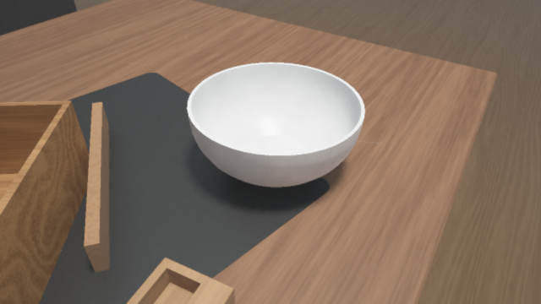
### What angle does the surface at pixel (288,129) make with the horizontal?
roughly 33°

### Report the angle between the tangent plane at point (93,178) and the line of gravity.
roughly 90°

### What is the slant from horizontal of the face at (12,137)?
roughly 90°

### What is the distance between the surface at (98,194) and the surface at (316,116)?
roughly 18.2 centimeters

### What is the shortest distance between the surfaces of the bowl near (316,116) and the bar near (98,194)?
roughly 6.7 centimeters

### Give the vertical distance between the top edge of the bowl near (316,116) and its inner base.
roughly 5.2 centimeters

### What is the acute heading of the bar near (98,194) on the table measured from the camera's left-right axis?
roughly 72°

